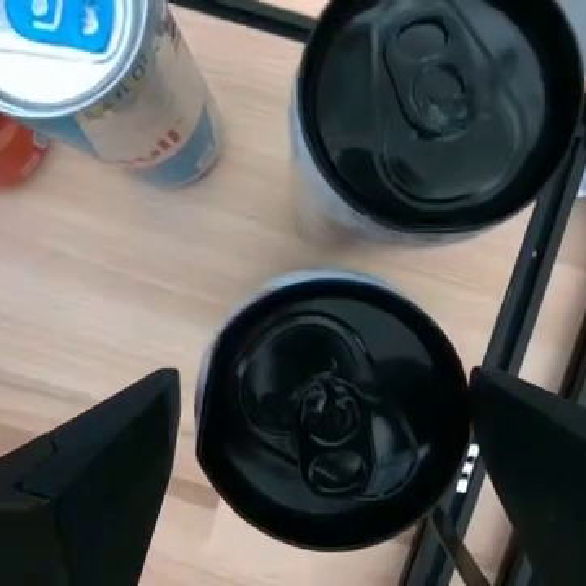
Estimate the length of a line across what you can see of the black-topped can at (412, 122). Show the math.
Actual size ≈ 5.7 cm
Opposite edges: (290, 122), (578, 122)
Size in the image = 578 − 290 = 288 px
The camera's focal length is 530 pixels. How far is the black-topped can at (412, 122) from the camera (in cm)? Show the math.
Distance = focal length × actual size / size in the image = 530 × 5.7 / 288 = 10.5 cm
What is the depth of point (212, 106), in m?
0.22
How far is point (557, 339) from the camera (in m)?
0.29
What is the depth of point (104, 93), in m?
0.13
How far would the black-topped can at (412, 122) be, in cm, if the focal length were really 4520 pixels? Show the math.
Distance = focal length × actual size / size in the image = 4520 × 5.7 / 288 = 89.5 cm
